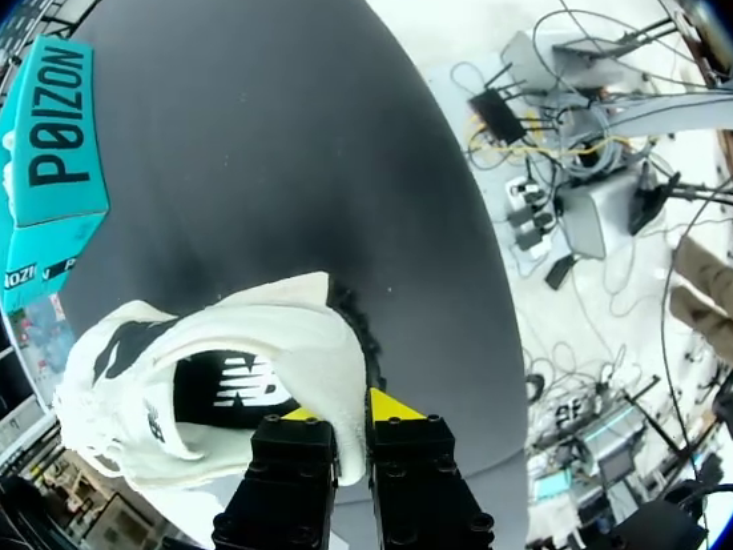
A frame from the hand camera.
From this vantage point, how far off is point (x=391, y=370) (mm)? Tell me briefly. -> From the lens, point (x=391, y=370) is about 276 mm away.
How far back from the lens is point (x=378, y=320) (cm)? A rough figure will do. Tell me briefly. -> The range from the camera to point (x=378, y=320) is 26 cm.
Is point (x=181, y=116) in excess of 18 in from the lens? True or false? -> False.
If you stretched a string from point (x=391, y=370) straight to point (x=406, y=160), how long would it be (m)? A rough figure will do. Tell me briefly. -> The real-world distance between point (x=391, y=370) and point (x=406, y=160) is approximately 0.20 m.
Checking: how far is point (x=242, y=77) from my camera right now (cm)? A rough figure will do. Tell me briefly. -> From where the picture was taken, point (x=242, y=77) is about 21 cm away.
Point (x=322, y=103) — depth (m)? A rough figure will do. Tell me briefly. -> Along the camera's viewing axis, point (x=322, y=103) is 0.22 m out.
